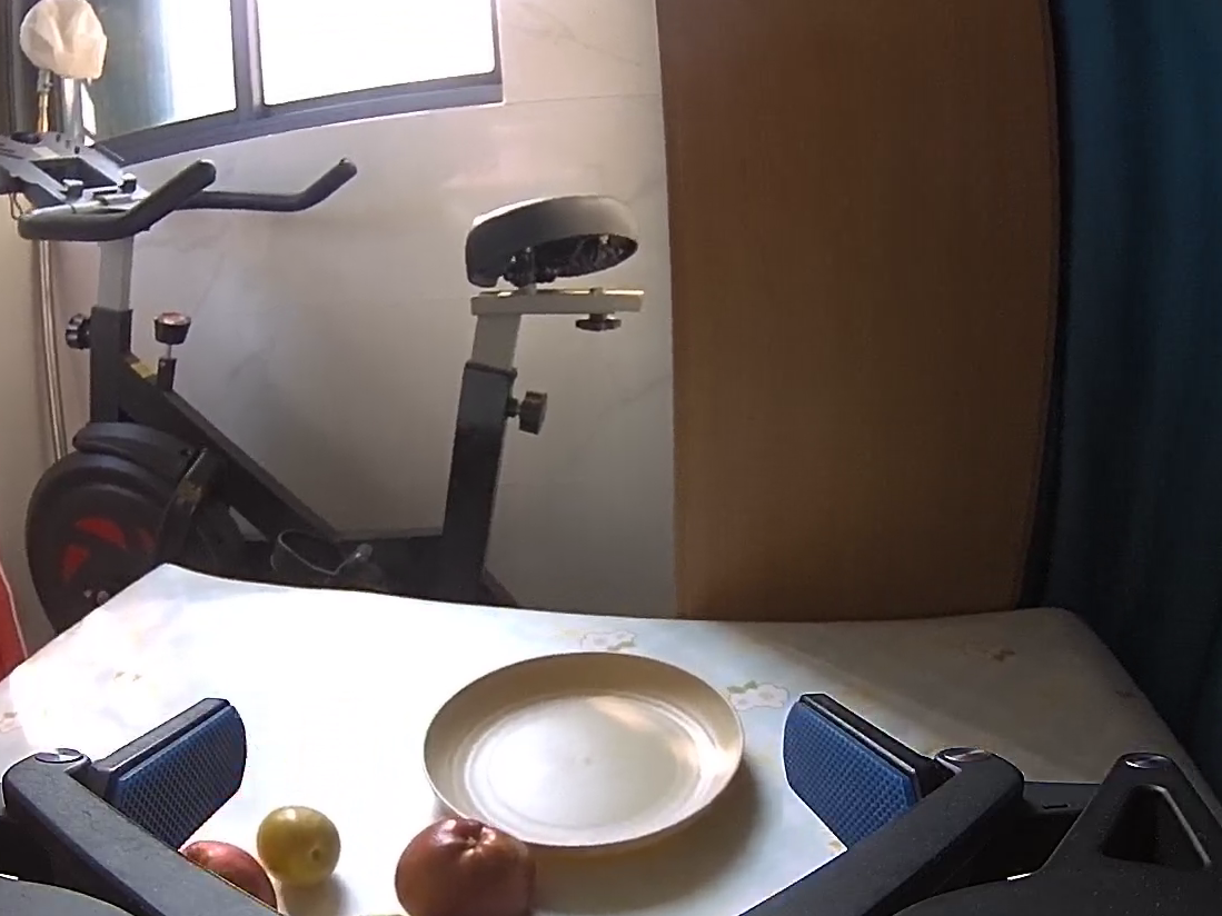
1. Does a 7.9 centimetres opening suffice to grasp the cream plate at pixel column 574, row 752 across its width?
no
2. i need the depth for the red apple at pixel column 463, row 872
Depth: 36.2 centimetres.
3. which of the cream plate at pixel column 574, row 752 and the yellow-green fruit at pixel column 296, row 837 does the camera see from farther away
Farther: the cream plate
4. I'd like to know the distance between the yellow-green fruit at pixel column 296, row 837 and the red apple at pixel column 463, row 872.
Somewhere around 9.8 centimetres.
